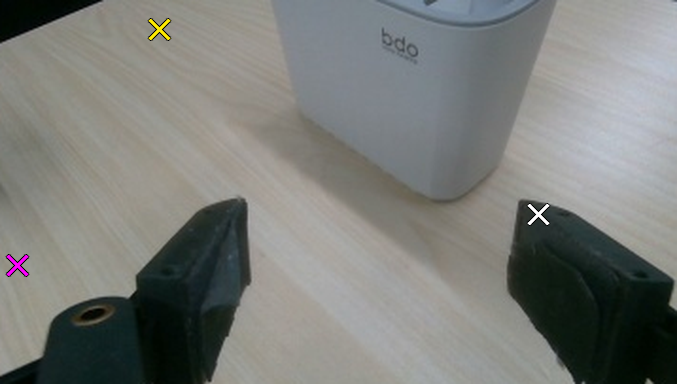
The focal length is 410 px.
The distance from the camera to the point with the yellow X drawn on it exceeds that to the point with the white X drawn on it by 306 mm.
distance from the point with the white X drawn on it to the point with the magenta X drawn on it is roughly 274 mm
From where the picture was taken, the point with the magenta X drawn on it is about 235 mm away.
